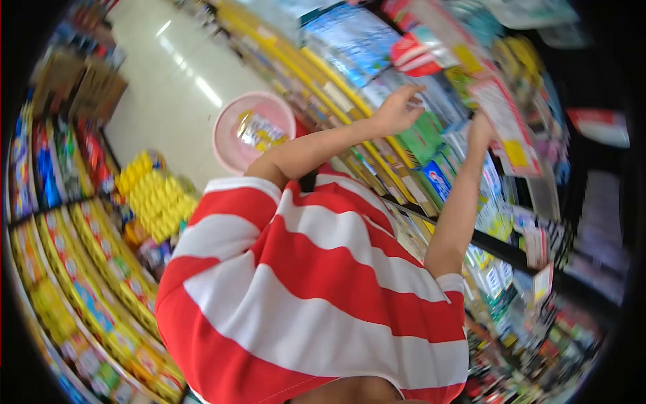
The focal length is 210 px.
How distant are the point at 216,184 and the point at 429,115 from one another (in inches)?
19.47

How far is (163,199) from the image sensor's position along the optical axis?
1034mm

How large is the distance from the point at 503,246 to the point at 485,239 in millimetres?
51

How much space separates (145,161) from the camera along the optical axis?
961mm

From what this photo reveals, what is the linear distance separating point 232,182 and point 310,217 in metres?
0.110

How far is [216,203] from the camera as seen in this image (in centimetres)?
21.3

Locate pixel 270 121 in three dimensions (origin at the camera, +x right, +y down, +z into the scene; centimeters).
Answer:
(-19.7, -32.0, 74.5)

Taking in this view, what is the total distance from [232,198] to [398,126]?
0.940 ft

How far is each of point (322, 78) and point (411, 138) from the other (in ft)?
0.915

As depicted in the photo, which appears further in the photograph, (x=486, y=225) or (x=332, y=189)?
(x=486, y=225)

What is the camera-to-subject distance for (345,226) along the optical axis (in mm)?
226

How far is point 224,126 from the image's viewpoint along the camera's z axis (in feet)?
2.549

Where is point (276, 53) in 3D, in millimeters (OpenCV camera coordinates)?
(-147, -488, 531)

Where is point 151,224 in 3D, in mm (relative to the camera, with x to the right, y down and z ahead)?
(-1174, 143, 1070)

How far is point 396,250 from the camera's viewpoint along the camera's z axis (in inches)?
11.17

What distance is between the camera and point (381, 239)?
29.0 centimetres

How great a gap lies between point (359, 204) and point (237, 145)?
640 mm

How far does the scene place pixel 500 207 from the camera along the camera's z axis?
41.6 cm

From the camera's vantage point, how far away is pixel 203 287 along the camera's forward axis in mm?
107
